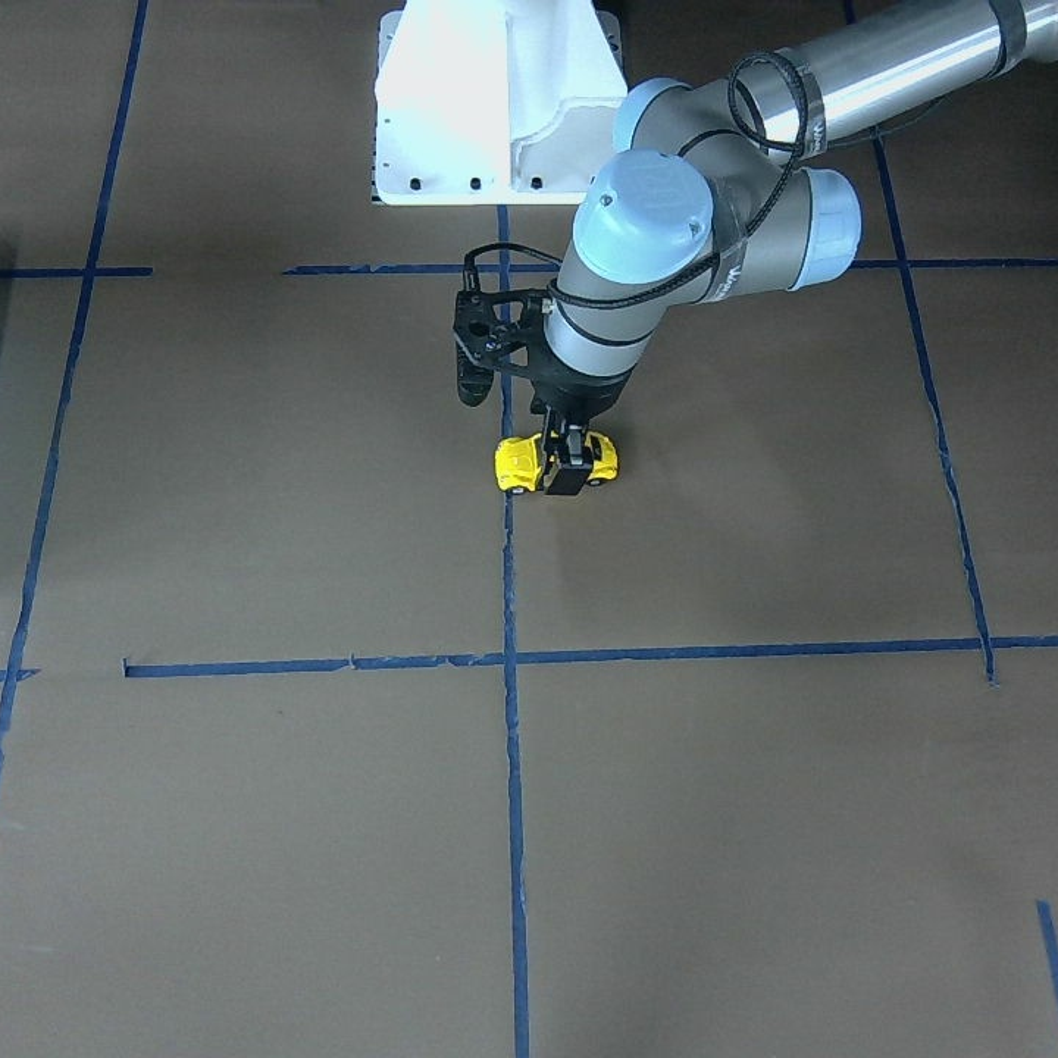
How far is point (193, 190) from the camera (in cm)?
101.6
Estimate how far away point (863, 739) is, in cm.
81.6
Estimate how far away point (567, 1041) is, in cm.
72.3
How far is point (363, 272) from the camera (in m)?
0.985
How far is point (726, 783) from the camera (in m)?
0.800
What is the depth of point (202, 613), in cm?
84.0
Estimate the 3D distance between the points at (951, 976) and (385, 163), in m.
0.887
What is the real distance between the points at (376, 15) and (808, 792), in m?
0.931
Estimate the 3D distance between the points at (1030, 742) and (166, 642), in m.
0.706
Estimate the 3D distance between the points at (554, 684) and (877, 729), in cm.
26.3
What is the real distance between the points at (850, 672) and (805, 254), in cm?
35.9
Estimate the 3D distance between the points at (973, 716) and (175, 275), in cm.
82.6
